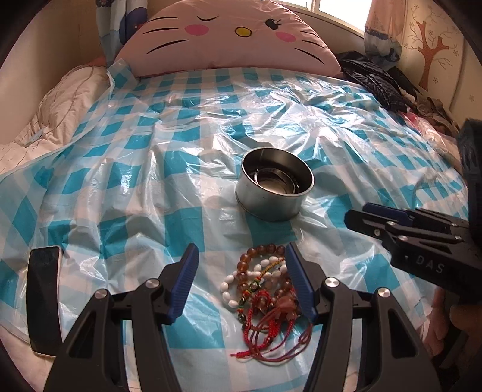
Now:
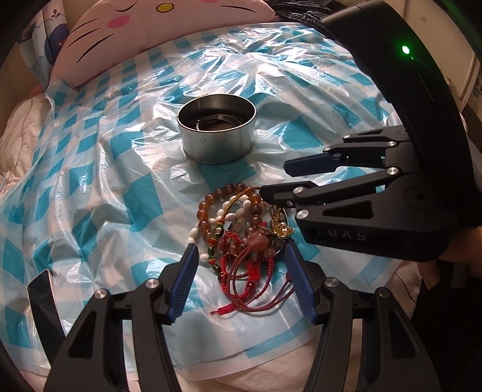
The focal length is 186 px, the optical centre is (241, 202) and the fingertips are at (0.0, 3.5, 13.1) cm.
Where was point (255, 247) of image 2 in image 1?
[282, 309]
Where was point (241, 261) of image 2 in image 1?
[267, 319]
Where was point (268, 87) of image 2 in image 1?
[325, 155]
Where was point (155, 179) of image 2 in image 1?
[205, 216]
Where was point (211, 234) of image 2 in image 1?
[246, 287]
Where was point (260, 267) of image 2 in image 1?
[280, 325]
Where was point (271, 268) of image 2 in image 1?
[290, 329]
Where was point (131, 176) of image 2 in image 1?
[180, 202]
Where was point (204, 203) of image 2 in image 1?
[245, 256]
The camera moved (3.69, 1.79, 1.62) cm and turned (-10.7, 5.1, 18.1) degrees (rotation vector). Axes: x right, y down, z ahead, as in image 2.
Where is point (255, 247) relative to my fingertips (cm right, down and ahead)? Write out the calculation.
Match in image 1: (282, 309)
Lens distortion: too large to triangulate
Depth: about 14.5 cm
Right of the camera = (x - centre x) * depth / focal length = (255 - 241) * 14.5 / 186 = 1.1 cm
Down from the camera = (y - centre y) * depth / focal length = (247 - 202) * 14.5 / 186 = 3.5 cm
From the fingertips = (right, down, depth) - fingertips = (1.1, 3.5, 14.5) - (0.0, 3.5, 13.1) = (1.1, 0.0, 1.4) cm
Would closing now pinch that exact spot? maybe
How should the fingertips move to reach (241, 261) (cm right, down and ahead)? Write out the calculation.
Match in image 1: (267, 319)
Lens distortion: too large to triangulate
Depth: about 14.1 cm
Right of the camera: about -0.1 cm
Down from the camera: about 4.7 cm
From the fingertips = (right, down, depth) - fingertips = (-0.1, 4.7, 14.1) - (0.0, 3.5, 13.1) = (-0.1, 1.2, 1.0) cm
Would closing now pinch that exact spot? maybe
